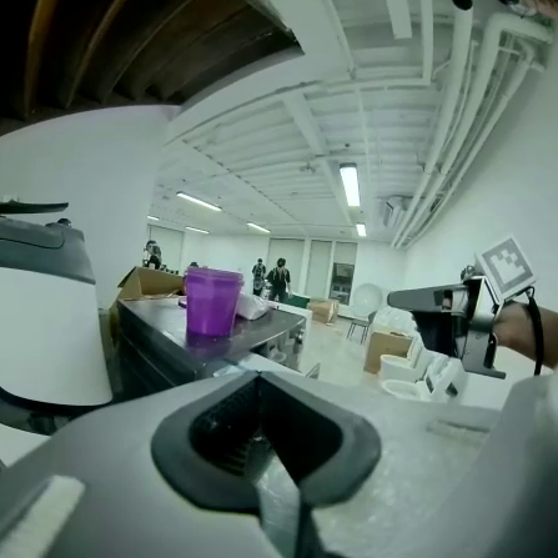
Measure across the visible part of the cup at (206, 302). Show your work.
True span ≈ 13.2 cm
Opposite edges: (186, 302), (236, 302)
Apparent span = 236 - 186 = 50 px
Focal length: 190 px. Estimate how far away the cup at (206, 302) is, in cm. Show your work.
Distance = focal length * true span / apparent span = 190 * 13.2 / 50 = 50.2 cm
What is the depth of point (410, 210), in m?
2.298
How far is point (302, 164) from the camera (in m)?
2.218
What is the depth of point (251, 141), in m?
2.097
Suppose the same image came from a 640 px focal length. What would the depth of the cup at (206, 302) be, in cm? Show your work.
Distance = focal length * true span / apparent span = 640 * 13.2 / 50 = 169.0 cm
